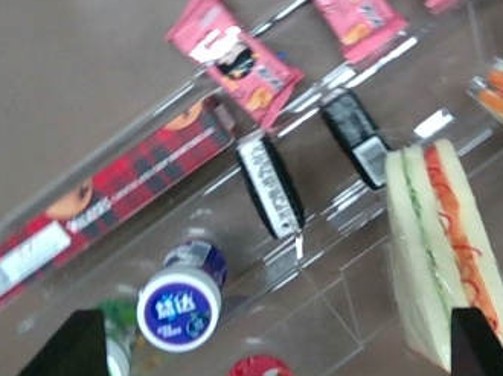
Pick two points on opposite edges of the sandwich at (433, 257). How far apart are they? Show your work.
Physical size ≈ 6.7 cm
Edge pixels: (394, 270), (489, 241)
Apparent size = √((489 - 394)² + (270 - 241)²) = 99 px
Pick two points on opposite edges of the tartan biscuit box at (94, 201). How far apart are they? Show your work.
Physical size ≈ 4.4 cm
Edge pixels: (81, 182), (114, 229)
Apparent size = √((114 - 81)² + (229 - 182)²) = 57 px
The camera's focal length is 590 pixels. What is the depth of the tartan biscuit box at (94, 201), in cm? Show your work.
Depth = focal length · physical size / apparent size = 590 · 4.4 / 57 = 45.5 cm
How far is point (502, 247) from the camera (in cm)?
57.9
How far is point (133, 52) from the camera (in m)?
0.547
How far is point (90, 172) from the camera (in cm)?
55.0
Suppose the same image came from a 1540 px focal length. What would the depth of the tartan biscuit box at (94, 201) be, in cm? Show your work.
Depth = focal length · physical size / apparent size = 1540 · 4.4 / 57 = 118.9 cm
